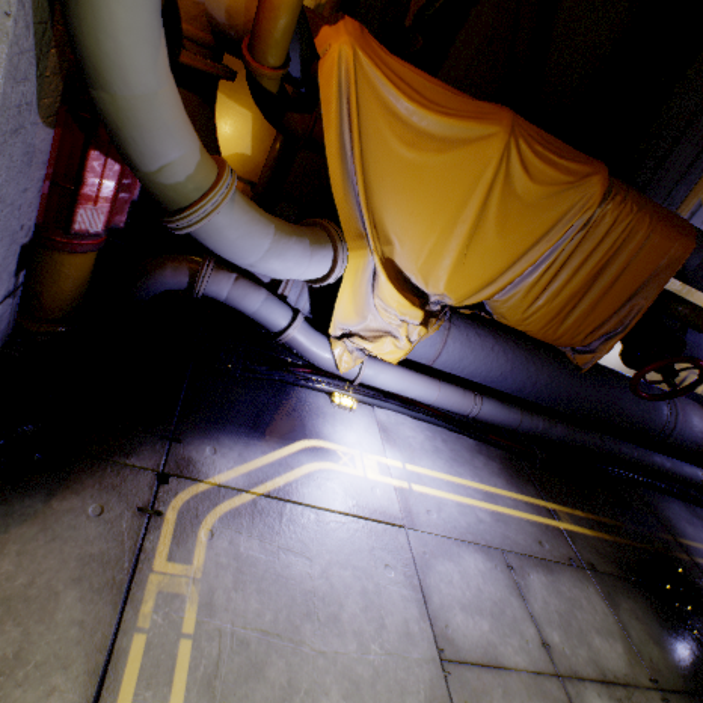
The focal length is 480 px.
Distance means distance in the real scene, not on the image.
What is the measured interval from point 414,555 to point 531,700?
2.76 feet

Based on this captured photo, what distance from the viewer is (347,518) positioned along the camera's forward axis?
9.67 ft

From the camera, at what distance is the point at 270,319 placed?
3.65 metres

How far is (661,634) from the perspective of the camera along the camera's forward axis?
339 cm

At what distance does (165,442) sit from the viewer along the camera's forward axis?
2.78 meters

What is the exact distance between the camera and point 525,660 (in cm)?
271

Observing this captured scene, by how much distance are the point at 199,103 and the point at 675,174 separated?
5065 millimetres

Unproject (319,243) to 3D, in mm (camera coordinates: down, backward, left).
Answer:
(-725, -3144, 215)

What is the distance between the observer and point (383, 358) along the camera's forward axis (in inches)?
158

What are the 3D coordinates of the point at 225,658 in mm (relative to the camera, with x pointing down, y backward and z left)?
(1215, -2039, 505)

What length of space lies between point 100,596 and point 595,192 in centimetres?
419

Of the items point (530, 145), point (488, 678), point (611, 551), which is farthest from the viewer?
point (611, 551)

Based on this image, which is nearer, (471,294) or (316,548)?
(316,548)

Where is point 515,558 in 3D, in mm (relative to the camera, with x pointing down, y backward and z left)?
(1356, -3336, -1084)

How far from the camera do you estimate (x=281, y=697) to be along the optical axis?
79.5 inches

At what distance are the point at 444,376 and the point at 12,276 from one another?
141 inches

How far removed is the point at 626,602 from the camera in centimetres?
350

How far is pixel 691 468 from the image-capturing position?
17.7 ft

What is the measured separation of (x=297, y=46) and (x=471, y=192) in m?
1.65

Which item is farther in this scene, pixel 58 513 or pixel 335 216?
pixel 335 216

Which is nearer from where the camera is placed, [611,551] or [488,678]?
[488,678]

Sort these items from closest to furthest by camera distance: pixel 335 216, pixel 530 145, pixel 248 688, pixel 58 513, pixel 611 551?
pixel 248 688, pixel 58 513, pixel 530 145, pixel 611 551, pixel 335 216

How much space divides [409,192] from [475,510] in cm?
239
